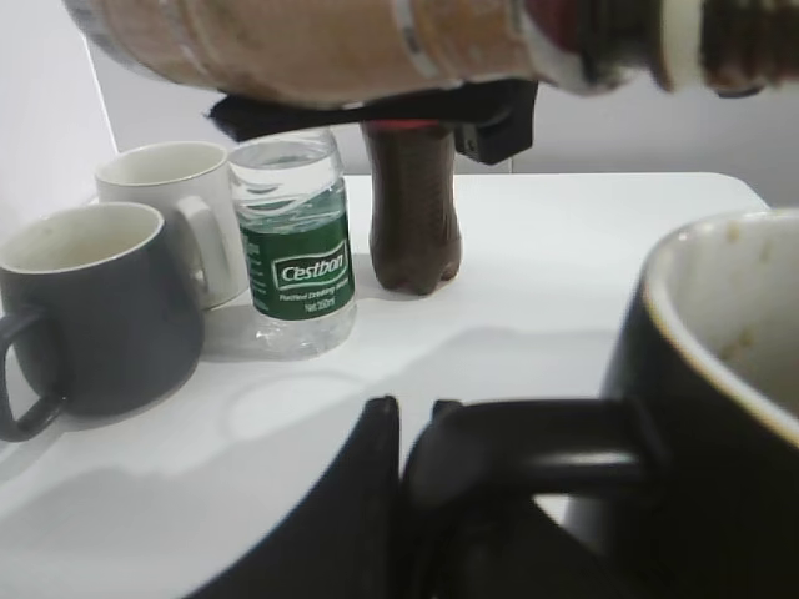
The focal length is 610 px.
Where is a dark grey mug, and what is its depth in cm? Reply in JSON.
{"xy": [93, 312], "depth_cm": 27.9}
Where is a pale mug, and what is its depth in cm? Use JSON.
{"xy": [161, 200], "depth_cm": 35.0}
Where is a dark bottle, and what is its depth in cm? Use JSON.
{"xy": [412, 212], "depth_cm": 37.0}
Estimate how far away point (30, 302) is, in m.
0.273
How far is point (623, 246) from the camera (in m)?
0.442
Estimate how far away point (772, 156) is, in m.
0.568
